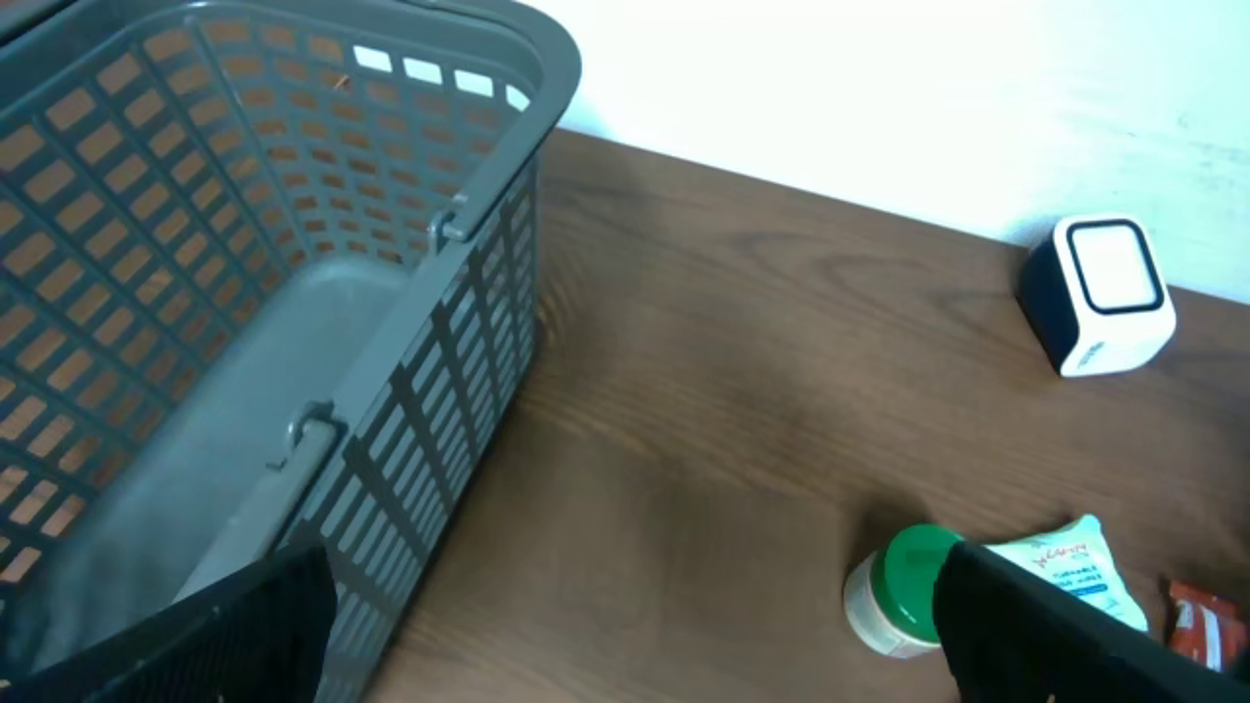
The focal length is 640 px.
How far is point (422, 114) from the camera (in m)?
0.402
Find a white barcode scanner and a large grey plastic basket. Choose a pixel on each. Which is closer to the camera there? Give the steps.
White barcode scanner: pixel (1096, 301), depth ≈ 51.9 cm
Large grey plastic basket: pixel (270, 168), depth ≈ 46.6 cm
Compare the depths: 46.6 < 51.9
Answer: large grey plastic basket
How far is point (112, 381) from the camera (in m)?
0.416
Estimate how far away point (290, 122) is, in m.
0.440
